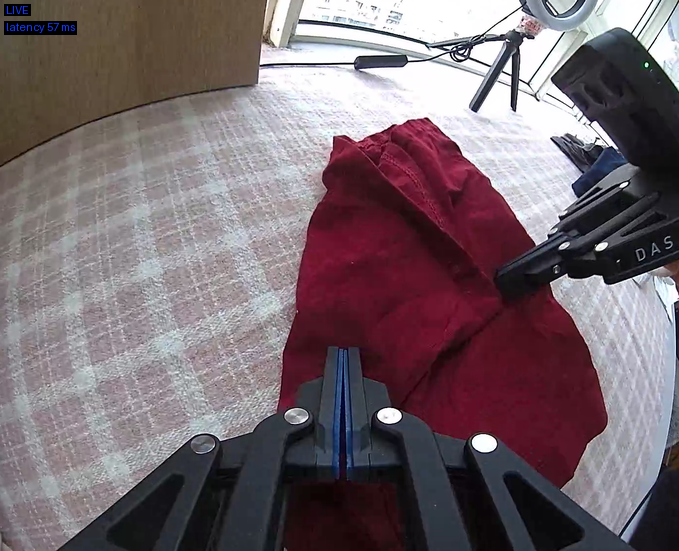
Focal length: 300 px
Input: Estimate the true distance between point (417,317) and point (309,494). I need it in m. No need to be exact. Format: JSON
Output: {"value_m": 0.09}
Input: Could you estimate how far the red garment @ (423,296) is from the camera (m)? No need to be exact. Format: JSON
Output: {"value_m": 0.14}
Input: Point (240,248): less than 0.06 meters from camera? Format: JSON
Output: {"value": false}
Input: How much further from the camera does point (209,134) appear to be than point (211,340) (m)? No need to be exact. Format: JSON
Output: {"value_m": 0.06}
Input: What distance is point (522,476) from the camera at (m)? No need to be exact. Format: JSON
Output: {"value_m": 0.05}
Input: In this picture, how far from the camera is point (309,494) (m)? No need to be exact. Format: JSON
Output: {"value_m": 0.09}
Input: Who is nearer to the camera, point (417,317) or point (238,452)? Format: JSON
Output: {"value": "point (238,452)"}
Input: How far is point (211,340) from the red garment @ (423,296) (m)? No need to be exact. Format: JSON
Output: {"value_m": 0.10}
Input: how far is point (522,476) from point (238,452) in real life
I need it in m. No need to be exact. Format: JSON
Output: {"value_m": 0.07}
